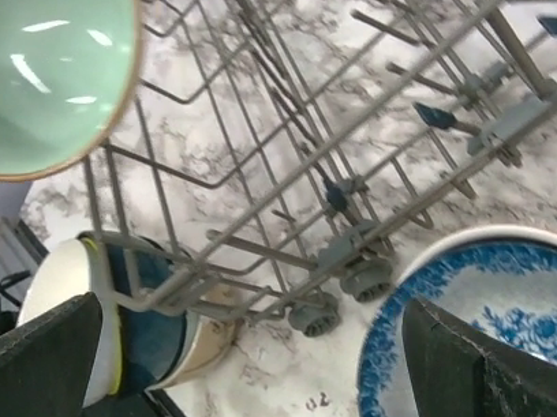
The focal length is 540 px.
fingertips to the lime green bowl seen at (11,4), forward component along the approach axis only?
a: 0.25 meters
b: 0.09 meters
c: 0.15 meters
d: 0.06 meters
c: 0.15 meters
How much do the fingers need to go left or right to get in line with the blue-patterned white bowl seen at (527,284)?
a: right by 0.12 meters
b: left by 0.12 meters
a: right by 0.12 meters
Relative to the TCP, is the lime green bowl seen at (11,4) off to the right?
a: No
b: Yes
a: No
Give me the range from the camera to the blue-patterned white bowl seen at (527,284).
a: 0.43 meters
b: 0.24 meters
b: 0.24 meters
